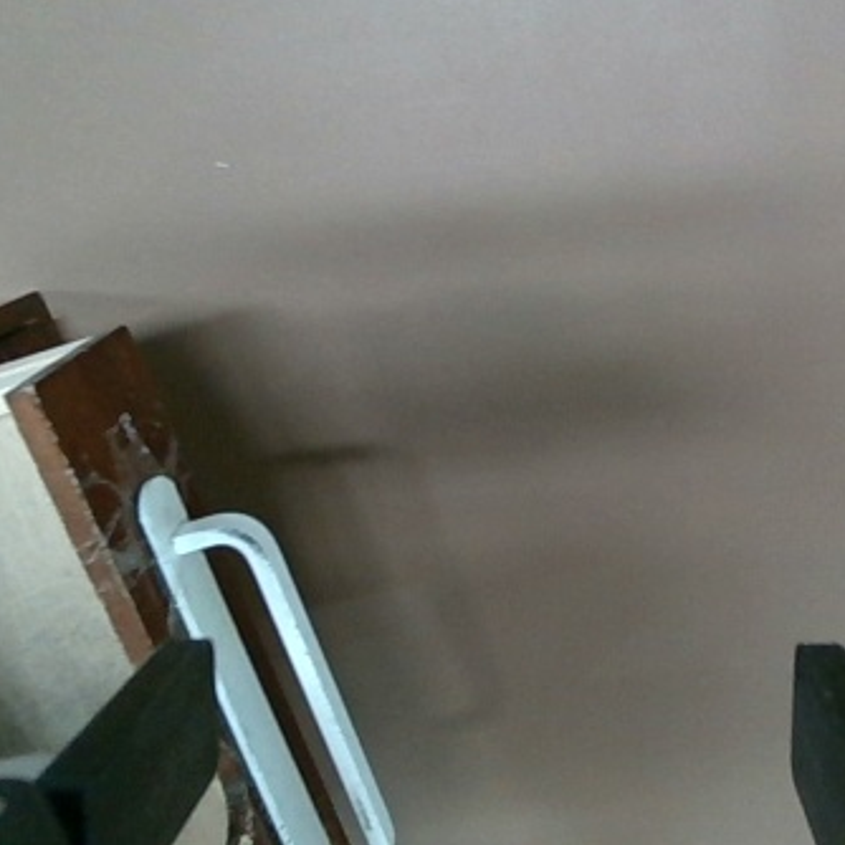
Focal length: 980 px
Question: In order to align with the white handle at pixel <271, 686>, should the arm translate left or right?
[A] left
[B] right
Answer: A

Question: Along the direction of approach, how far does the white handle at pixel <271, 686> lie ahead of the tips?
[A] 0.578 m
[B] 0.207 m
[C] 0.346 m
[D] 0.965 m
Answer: B

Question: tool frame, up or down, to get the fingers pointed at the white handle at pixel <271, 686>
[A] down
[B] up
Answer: A

